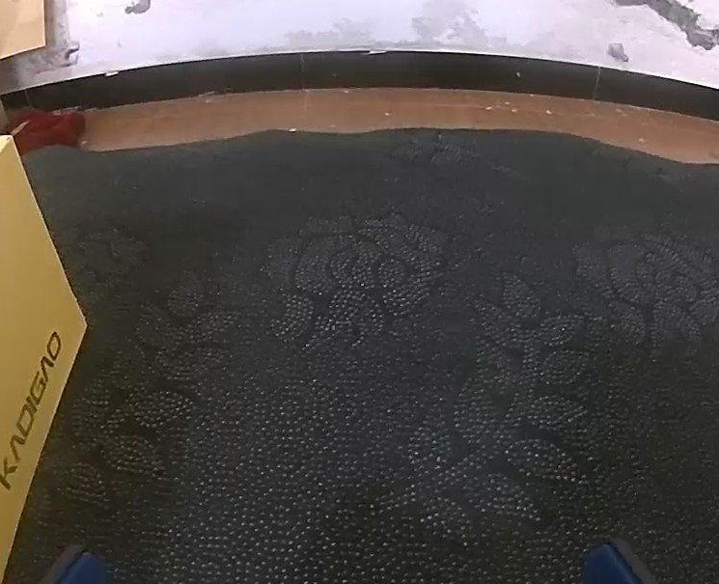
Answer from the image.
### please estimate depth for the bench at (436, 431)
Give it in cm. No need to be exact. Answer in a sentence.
That's 23 centimeters.

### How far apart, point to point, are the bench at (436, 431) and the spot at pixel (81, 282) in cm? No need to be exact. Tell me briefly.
Looks like 20 centimeters.

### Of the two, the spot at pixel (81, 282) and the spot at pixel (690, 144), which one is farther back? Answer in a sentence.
The farther one is the spot at pixel (690, 144).

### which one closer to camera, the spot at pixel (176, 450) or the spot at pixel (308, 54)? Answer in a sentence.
The spot at pixel (176, 450) sits closer.

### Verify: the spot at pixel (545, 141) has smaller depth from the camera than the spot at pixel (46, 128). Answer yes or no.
yes

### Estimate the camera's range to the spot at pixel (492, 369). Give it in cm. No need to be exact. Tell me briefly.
25 centimeters from the camera.

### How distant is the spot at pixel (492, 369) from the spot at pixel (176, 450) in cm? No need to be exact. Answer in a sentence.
The distance is about 14 centimeters.

